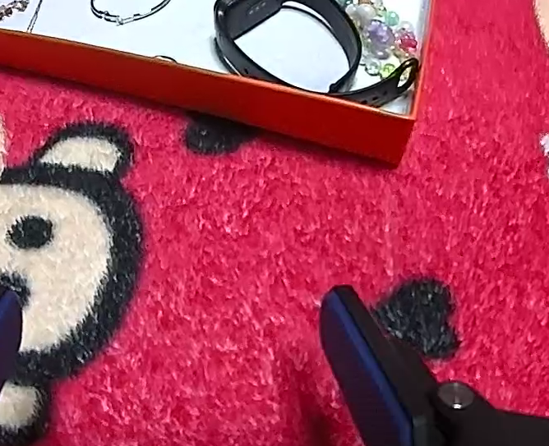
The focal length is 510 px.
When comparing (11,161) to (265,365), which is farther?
(11,161)

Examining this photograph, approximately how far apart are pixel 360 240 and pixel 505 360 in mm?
71

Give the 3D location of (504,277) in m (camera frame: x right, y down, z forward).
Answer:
(0.088, 0.022, 0.178)

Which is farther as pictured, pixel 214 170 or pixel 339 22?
pixel 339 22

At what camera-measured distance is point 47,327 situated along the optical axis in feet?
0.54

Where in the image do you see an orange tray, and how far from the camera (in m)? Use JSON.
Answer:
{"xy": [140, 86], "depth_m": 0.211}

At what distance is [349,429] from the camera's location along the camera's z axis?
0.489ft

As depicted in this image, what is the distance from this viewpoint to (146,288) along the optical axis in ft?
0.57

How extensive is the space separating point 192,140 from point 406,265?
0.10 m

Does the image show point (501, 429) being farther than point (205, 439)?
No

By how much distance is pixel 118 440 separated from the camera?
0.479 feet

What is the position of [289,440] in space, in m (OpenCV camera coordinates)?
(0.007, 0.068, 0.148)

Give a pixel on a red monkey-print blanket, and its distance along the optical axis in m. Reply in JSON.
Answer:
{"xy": [256, 219], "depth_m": 0.191}

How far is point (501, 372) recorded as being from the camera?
157mm

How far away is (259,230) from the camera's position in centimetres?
18.8

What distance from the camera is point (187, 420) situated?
15.0 centimetres

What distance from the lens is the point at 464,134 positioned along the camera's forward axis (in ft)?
0.69

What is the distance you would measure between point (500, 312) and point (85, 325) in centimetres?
14.9

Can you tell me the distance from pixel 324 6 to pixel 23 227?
0.18m
